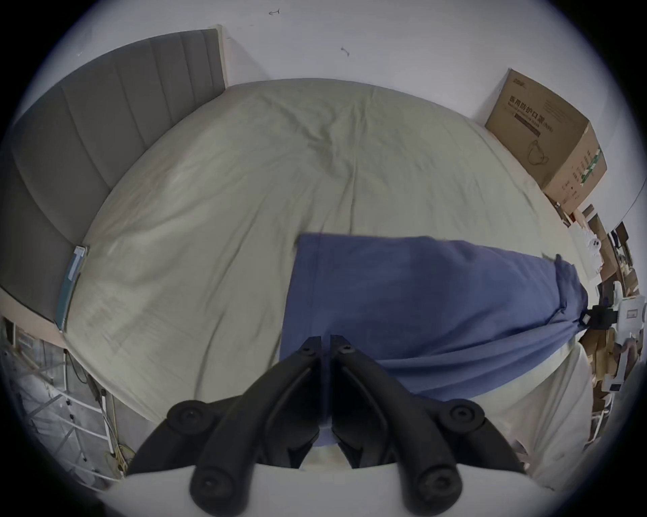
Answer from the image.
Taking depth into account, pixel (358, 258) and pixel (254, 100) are 60.8 cm apart.
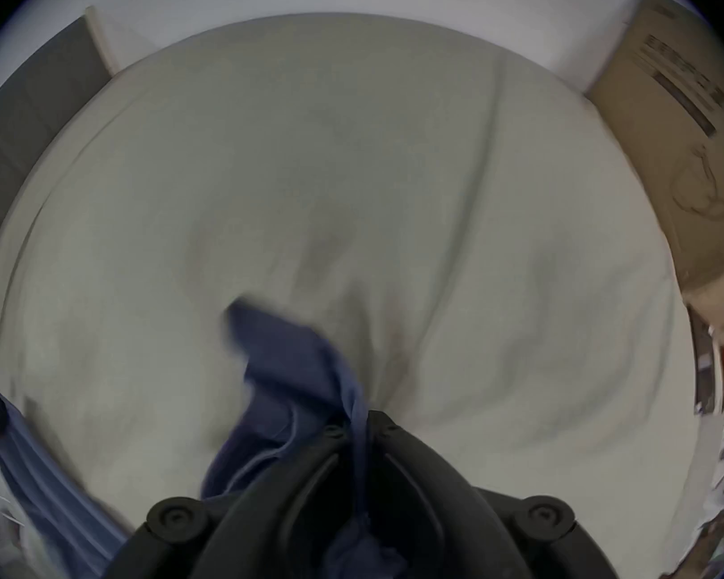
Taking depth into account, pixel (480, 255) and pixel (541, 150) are 16.5 cm apart.
